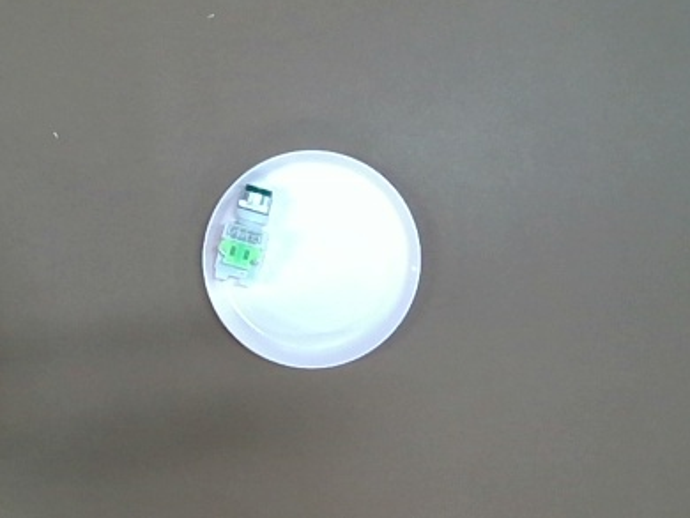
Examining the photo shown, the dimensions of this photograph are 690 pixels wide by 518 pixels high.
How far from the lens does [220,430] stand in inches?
23.65

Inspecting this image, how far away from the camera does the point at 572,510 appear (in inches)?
24.27

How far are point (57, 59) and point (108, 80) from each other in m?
0.047

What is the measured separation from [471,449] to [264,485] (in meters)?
0.189

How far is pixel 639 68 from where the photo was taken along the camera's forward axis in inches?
23.58

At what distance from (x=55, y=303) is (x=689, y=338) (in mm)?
558

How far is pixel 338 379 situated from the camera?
1.977ft

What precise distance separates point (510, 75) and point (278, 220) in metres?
0.230

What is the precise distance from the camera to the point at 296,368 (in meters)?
0.601

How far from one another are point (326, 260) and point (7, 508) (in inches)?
14.63

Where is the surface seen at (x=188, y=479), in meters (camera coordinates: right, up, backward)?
(-0.142, -0.201, -0.601)

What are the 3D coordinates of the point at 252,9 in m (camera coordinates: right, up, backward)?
(-0.079, 0.208, -0.583)

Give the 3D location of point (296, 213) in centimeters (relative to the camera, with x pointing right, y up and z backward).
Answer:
(-4.3, 3.9, -59.2)

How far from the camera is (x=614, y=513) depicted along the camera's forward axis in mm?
618

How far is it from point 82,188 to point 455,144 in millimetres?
323

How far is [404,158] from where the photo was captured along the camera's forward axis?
59.5 cm

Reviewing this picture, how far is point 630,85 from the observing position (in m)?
0.599

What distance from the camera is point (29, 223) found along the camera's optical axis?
58.4 centimetres
